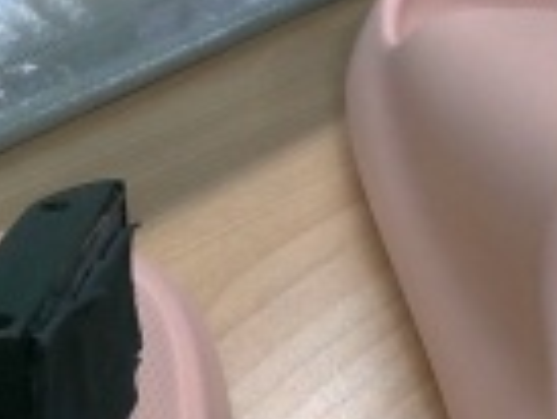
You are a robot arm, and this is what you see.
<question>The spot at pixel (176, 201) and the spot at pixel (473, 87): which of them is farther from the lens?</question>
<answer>spot at pixel (176, 201)</answer>
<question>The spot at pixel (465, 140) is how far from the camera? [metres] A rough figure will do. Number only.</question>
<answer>0.19</answer>
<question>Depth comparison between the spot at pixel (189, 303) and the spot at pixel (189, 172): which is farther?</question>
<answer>spot at pixel (189, 172)</answer>
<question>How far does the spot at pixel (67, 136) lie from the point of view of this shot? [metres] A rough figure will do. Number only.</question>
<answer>0.26</answer>
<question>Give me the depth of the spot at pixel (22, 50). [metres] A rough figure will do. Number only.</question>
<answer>0.27</answer>
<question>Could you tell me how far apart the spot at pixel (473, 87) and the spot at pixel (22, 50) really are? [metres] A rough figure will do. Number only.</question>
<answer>0.14</answer>
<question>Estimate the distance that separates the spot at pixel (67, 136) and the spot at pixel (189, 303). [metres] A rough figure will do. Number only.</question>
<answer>0.07</answer>
